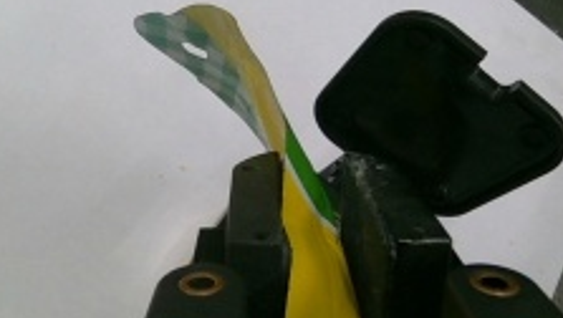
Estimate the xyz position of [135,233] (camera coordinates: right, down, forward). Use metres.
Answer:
(-0.074, 0.038, 0.271)

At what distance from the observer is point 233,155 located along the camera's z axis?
0.994ft

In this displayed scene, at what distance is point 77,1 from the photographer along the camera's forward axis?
11.88 inches

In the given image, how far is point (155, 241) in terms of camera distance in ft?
0.895

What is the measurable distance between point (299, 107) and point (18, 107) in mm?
154

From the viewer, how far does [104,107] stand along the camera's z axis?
0.943 ft

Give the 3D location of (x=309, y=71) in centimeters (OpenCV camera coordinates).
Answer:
(1.7, -5.3, 33.8)

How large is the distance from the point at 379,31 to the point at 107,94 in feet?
0.554

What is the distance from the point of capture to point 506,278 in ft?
0.250

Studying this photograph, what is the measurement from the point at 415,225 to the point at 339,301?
1.7cm

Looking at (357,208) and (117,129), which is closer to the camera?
(357,208)

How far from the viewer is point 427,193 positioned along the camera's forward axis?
8.46 inches

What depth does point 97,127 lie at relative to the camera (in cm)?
28.2

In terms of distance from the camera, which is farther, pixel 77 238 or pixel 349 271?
pixel 77 238

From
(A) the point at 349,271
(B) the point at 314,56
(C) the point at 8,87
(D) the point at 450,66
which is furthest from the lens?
(B) the point at 314,56

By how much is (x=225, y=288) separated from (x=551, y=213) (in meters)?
0.344

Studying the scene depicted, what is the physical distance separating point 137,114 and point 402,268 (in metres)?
0.237

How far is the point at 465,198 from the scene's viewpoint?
0.206 meters

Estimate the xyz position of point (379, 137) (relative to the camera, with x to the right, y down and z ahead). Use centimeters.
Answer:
(3.6, -0.8, 20.6)

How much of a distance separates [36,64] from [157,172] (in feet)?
0.279

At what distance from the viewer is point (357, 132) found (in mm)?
209

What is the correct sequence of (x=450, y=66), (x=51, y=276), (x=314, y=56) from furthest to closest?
(x=314, y=56) > (x=51, y=276) > (x=450, y=66)

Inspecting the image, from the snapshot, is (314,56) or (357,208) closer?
(357,208)
